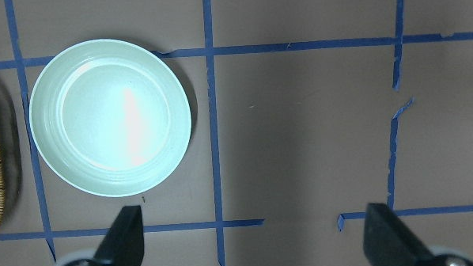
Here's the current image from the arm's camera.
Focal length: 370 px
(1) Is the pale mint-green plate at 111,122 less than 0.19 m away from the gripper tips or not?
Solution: No.
